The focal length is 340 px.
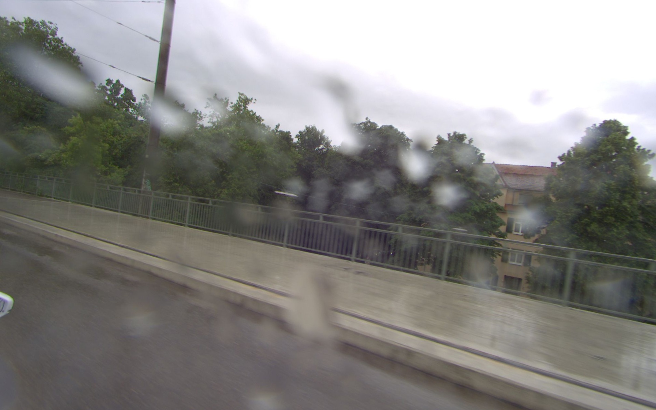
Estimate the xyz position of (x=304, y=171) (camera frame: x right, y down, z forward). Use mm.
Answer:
(-3353, -5600, 45793)

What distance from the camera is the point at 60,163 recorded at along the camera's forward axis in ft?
69.9

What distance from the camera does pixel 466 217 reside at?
1036 inches

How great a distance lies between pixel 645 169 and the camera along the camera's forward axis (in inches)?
942

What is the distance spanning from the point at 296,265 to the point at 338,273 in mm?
1035

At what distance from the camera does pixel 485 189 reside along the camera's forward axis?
90.7ft

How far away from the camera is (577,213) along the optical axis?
81.6 feet

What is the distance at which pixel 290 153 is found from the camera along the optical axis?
4109cm

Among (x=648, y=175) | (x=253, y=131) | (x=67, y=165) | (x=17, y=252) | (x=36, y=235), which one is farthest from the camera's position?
(x=253, y=131)

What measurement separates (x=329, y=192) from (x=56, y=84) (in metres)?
28.2

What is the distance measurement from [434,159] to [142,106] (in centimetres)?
2721

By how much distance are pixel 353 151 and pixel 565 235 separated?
21.1 meters

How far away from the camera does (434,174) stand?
28.6 meters

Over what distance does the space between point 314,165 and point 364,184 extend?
981 cm

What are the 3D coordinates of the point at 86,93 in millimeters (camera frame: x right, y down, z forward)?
(-20312, -9752, 28187)

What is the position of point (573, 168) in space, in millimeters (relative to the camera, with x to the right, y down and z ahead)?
(20003, -3590, 27601)

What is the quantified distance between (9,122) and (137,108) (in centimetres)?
1063

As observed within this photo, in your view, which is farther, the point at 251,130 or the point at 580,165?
the point at 251,130

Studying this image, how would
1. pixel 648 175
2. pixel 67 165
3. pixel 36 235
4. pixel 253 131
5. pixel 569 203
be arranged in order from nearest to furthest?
pixel 36 235 → pixel 67 165 → pixel 648 175 → pixel 569 203 → pixel 253 131

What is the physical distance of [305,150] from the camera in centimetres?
4506

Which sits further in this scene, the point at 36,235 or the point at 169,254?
the point at 36,235

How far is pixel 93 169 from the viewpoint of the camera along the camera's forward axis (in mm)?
22803

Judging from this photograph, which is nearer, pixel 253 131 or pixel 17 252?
pixel 17 252
